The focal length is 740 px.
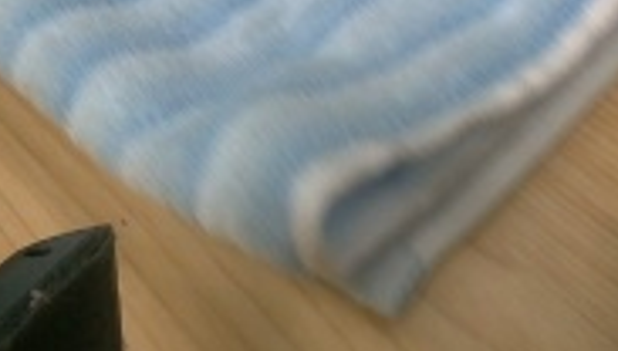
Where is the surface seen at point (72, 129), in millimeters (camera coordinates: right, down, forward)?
(-45, -8, 143)

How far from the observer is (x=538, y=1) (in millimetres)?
154

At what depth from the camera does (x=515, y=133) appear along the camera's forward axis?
151 mm

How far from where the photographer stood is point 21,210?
0.163 metres

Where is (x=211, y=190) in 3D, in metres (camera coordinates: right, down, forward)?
(-0.016, 0.003, 0.124)

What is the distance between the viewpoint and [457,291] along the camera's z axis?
14.2cm

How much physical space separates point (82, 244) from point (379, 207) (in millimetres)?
56

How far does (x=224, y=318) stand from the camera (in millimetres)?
144

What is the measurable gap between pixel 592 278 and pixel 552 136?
3.3 cm

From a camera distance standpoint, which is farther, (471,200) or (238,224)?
(471,200)

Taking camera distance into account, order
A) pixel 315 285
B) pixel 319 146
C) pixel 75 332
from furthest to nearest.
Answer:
pixel 315 285, pixel 319 146, pixel 75 332

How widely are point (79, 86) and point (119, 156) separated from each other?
0.058ft

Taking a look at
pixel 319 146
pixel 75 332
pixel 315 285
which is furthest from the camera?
pixel 315 285

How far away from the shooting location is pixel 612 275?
0.140 m

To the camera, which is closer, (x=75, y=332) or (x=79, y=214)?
(x=75, y=332)

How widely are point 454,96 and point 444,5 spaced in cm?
2.9

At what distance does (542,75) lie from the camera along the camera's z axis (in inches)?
5.66

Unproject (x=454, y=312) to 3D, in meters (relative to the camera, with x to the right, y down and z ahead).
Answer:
(0.028, 0.027, 0.140)

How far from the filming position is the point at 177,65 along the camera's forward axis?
14.8 cm

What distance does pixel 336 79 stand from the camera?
145mm

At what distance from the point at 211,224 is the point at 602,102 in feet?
0.305

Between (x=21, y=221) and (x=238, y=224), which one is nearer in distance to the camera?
(x=238, y=224)

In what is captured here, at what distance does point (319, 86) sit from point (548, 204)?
5.3cm
